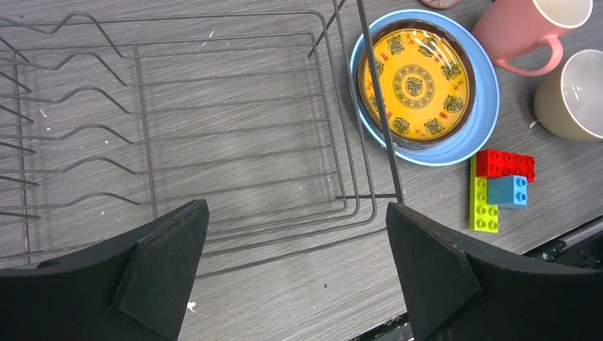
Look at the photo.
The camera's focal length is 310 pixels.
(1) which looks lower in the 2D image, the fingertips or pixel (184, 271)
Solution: pixel (184, 271)
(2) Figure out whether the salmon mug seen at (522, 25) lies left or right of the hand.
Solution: right
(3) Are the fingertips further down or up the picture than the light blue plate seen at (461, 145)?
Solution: down
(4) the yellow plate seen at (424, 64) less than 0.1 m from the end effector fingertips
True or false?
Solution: false
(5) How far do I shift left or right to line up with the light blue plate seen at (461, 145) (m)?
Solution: right 0.20 m
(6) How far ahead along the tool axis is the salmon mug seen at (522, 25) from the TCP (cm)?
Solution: 26 cm
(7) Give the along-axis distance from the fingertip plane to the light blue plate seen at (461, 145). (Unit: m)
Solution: 0.18 m
